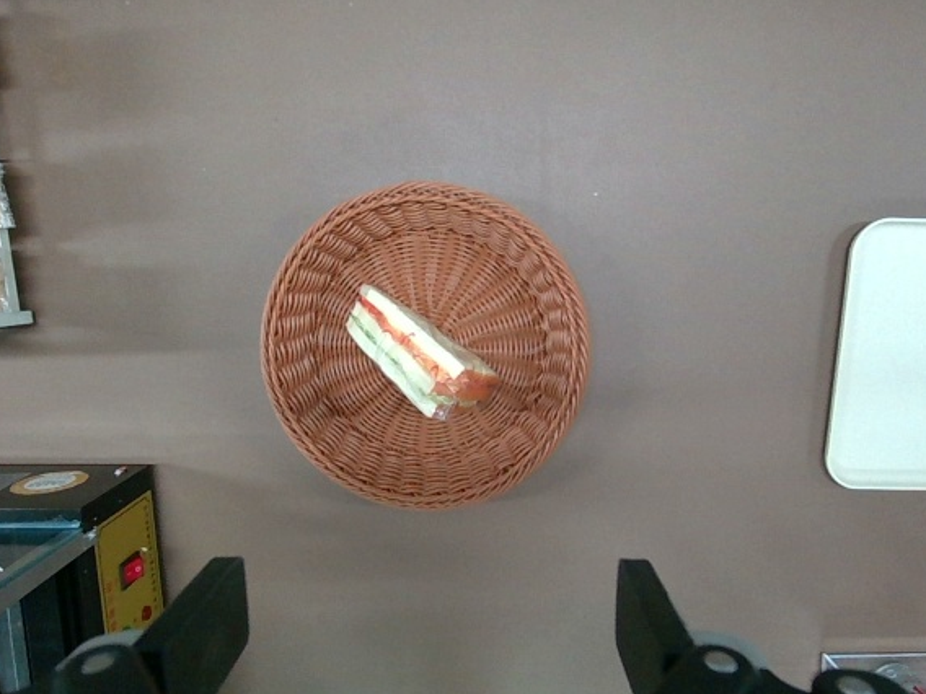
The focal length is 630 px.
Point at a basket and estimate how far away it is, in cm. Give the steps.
Pixel: (308, 406)
Edge pixels: (261, 345), (589, 345)
Span in pixels = 589 - 261 = 328 px
Actual span: about 29.2 cm
Depth = focal length * actual span / span in pixels = 630 * 29.2 / 328 = 56.1 cm
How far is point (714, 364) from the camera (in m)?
0.618
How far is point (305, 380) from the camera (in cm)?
60.0
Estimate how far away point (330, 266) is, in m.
0.582
